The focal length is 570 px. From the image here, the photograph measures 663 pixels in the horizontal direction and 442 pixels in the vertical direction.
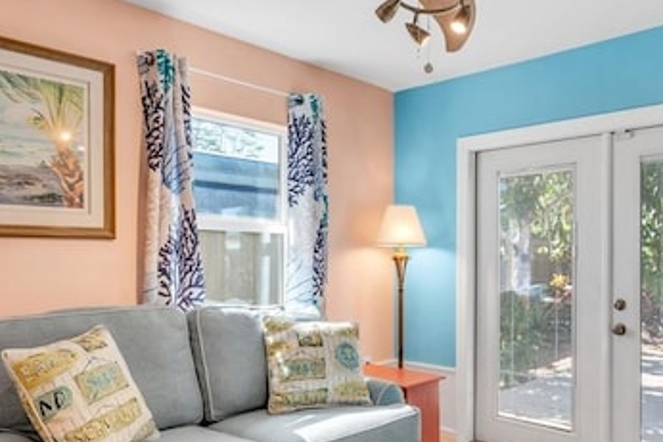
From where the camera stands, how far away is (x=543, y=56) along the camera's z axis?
11.1 ft

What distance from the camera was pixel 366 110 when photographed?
4078mm

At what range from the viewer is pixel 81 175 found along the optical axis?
2.76 meters

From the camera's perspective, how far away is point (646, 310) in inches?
114

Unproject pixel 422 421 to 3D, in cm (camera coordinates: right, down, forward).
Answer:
(51, 111, 304)

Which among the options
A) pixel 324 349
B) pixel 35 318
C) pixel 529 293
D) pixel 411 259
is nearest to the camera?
pixel 35 318

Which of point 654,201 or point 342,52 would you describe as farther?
point 342,52

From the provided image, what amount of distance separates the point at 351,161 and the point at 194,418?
2.04 metres

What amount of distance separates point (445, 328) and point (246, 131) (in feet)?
5.96

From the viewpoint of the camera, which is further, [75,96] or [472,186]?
[472,186]

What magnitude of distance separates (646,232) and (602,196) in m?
0.31

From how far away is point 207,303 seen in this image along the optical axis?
3.17 metres

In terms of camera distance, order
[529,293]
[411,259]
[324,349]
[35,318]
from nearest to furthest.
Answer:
1. [35,318]
2. [324,349]
3. [529,293]
4. [411,259]

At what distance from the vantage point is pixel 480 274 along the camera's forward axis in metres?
3.70

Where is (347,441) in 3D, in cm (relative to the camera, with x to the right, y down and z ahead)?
(7, 90, 229)

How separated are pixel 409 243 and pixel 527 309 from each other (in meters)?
0.85

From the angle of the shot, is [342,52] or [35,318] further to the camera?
[342,52]

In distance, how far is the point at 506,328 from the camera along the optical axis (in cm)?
355

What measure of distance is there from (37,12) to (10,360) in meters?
1.53

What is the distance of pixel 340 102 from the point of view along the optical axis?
3.91 metres

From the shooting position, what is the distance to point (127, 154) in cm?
292

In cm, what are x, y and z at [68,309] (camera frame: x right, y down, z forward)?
(-114, 40, 265)

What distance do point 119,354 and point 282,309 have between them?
1.30m
